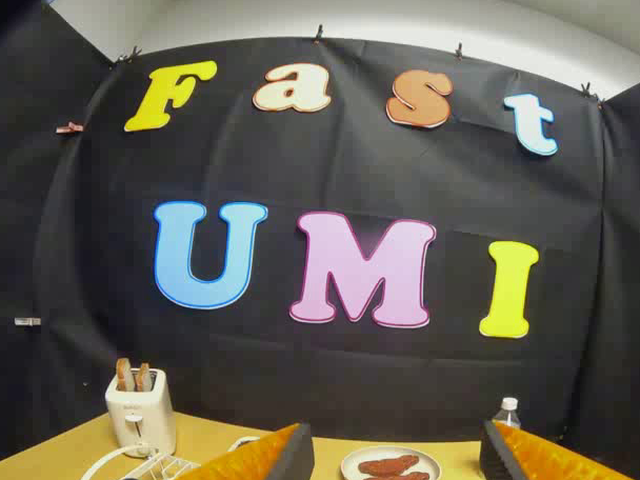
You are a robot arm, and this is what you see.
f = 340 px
**Question:** How much extra depth does point 124,197 have over the bottle located at 506,413?
**Answer:** 41.5 cm

**Question:** hey which is further back, point 223,201 or the toaster located at 140,414
**Answer:** point 223,201

**Question:** how far is it the toaster located at 140,414 to point 426,271
**Answer:** 75.5 cm

**Question:** What's the camera's distance to point 426,271?
**Answer:** 82.7 cm

**Question:** What's the camera's distance to point 526,221?
**Answer:** 84.7 cm

